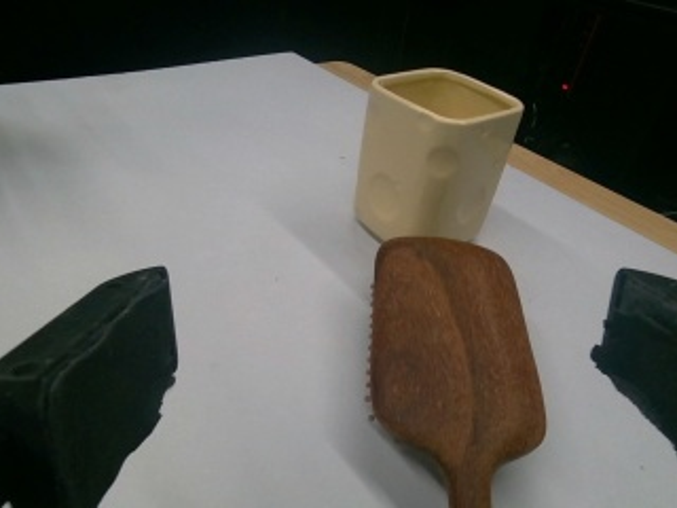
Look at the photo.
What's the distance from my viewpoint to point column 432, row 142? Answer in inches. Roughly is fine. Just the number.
11

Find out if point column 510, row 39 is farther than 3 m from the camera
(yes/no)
no

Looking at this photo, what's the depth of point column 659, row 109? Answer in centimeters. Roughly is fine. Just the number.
147

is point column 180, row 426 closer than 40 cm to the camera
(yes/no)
yes

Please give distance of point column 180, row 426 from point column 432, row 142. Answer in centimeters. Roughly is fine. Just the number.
20

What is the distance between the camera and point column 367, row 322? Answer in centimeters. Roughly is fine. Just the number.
28

